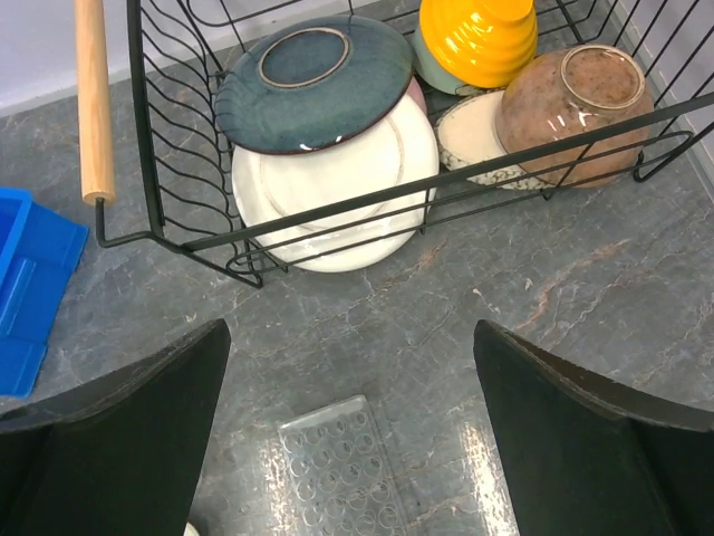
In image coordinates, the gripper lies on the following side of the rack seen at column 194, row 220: right.
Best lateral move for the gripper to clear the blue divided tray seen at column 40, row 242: right.
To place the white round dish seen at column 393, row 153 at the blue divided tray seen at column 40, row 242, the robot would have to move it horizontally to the left in the image.
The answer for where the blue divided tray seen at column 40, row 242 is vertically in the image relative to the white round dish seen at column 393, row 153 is down.
